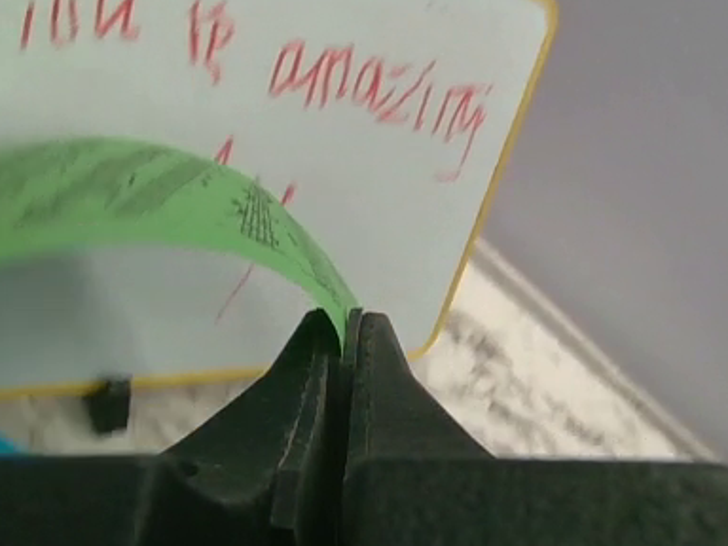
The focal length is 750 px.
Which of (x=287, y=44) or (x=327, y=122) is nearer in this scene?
(x=287, y=44)

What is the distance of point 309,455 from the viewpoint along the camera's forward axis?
0.261 feet

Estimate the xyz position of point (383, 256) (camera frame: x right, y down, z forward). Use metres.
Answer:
(0.013, -0.011, 0.496)

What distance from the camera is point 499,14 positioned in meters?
0.450

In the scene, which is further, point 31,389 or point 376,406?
point 31,389

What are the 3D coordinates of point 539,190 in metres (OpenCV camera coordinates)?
(0.162, -0.076, 0.680)

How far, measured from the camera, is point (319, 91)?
0.406m

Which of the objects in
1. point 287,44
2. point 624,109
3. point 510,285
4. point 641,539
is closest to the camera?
point 641,539

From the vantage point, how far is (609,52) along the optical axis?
0.570m

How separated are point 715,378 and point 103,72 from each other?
0.660 metres

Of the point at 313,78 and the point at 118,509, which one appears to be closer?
the point at 118,509

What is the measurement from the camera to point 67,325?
0.388m

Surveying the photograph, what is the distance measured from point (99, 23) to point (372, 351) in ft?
0.878

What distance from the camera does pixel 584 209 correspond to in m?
0.674

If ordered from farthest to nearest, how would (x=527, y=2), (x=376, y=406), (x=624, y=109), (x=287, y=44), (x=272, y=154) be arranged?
(x=624, y=109) → (x=527, y=2) → (x=272, y=154) → (x=287, y=44) → (x=376, y=406)

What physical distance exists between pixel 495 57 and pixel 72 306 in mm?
291

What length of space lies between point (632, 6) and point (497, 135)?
15.7 centimetres

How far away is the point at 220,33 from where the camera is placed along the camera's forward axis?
357 mm

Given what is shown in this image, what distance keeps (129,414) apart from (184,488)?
40.1 cm

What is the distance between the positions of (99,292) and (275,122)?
12.9 cm

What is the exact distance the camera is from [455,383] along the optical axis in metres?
0.622

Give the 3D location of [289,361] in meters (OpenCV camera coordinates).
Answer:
(-0.011, 0.013, 0.112)

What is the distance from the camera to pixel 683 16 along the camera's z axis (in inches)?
20.86
